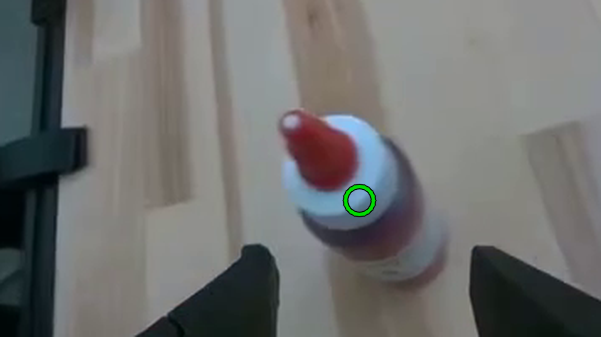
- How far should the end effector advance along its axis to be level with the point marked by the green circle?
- 0.032 meters
